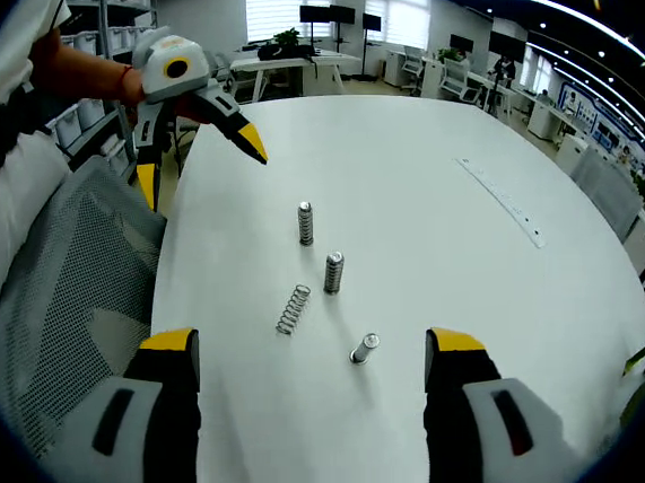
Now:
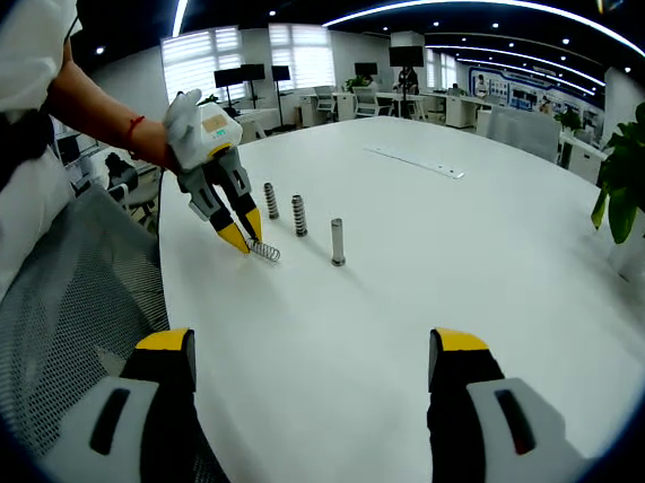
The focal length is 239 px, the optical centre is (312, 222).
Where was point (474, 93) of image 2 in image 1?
[562, 108]
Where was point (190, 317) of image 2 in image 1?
hidden
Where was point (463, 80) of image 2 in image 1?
[554, 90]
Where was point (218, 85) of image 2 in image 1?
[302, 19]
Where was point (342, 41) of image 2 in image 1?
[442, 8]
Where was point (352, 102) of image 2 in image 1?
[441, 73]
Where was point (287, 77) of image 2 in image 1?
[378, 28]
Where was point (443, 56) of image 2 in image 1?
[541, 59]
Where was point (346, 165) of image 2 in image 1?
[419, 172]
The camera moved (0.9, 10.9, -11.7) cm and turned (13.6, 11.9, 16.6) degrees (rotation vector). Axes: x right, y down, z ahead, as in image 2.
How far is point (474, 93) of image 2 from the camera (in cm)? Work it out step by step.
Same point in image 1: (562, 108)
Lens distortion: too large to triangulate
Depth by eye ≈ 507.9 cm
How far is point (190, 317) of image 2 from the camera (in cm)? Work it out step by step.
Same point in image 1: hidden, so can't triangulate
Depth by eye ≈ 22.7 cm
